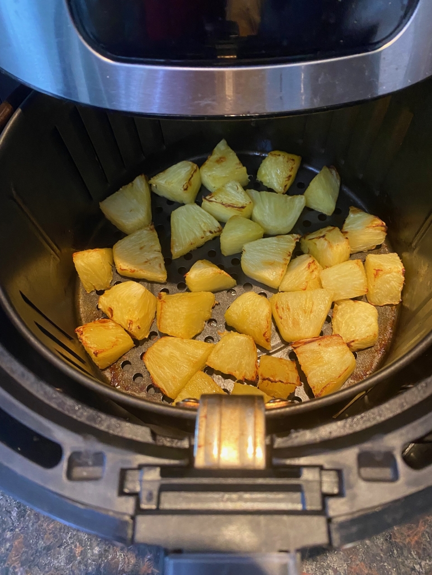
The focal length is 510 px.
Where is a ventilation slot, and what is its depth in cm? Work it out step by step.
Location: (44, 316)
Edge pixels: (19, 292), (72, 340)
Apparent span = sqrt((72 - 19)^2 + (340 - 292)^2) = 72 px
Real span: about 3.8 cm
Distance = focal length * real span / apparent span = 510 * 3.8 / 72 = 26.9 cm
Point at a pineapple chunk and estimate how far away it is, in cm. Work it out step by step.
Location: (175, 362)
Edge pixels: (151, 378), (212, 343)
Apparent span = sqrt((212 - 151)^2 + (378 - 343)^2) = 70 px
Real span: about 3.9 cm
Distance = focal length * real span / apparent span = 510 * 3.9 / 70 = 28.4 cm
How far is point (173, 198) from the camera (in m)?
0.356
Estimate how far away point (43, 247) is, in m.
0.297
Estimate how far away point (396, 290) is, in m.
0.312
